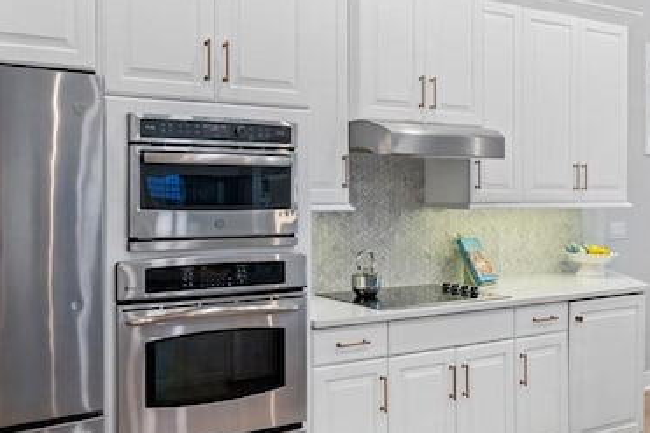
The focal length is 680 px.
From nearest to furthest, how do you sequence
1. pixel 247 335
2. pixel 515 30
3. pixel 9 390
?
pixel 9 390 < pixel 247 335 < pixel 515 30

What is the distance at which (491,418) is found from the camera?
131 inches

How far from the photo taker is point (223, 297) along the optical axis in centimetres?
251

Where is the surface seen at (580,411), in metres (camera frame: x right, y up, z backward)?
(1.31, -1.00, -3.73)

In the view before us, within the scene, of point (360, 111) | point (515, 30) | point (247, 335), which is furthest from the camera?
point (515, 30)

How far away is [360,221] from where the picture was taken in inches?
142

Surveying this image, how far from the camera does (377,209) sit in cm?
368

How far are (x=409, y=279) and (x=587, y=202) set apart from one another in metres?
1.24

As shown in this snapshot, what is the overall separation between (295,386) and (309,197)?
75 centimetres

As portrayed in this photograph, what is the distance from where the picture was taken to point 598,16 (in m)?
4.24

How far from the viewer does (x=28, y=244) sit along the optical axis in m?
2.08

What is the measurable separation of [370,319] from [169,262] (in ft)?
3.10

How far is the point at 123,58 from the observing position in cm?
234

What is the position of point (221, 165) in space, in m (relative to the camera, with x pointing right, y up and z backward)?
(-0.39, 0.19, -2.50)

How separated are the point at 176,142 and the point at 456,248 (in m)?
2.08

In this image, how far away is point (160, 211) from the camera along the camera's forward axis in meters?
2.37

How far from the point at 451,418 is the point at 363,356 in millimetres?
584

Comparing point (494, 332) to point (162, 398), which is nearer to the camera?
point (162, 398)

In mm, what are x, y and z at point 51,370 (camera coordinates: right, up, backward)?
(-881, -498, -2133)

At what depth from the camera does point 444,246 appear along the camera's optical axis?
397 cm

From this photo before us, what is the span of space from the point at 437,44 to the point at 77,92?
6.33 feet

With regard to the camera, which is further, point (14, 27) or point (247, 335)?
point (247, 335)

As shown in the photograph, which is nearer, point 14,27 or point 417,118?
point 14,27
